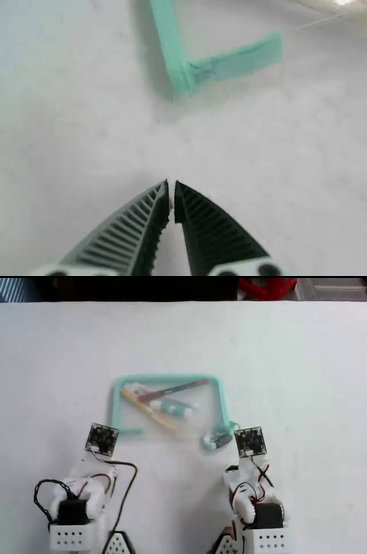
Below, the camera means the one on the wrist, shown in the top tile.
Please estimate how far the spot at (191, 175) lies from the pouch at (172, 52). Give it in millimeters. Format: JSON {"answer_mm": 69}
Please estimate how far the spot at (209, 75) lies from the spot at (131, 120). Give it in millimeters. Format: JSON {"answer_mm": 52}
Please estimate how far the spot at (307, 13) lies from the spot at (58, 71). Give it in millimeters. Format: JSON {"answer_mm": 152}
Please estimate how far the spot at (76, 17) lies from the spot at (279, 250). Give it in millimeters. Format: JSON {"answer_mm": 183}
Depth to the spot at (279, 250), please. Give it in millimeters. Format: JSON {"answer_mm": 133}
